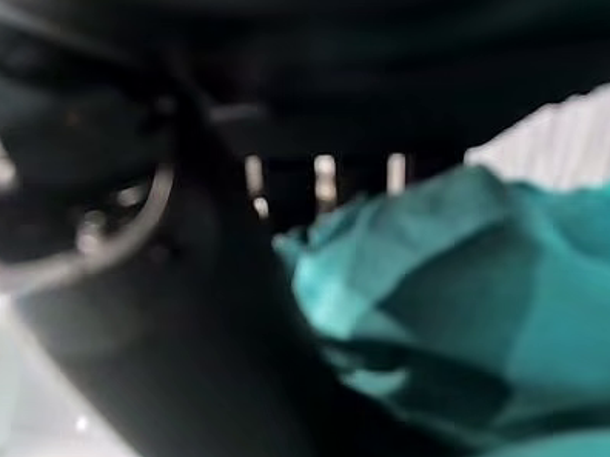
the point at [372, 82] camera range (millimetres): 64
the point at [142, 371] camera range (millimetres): 66
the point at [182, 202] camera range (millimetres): 59
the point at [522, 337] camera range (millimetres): 82
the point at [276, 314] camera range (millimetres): 70
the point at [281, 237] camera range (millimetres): 126
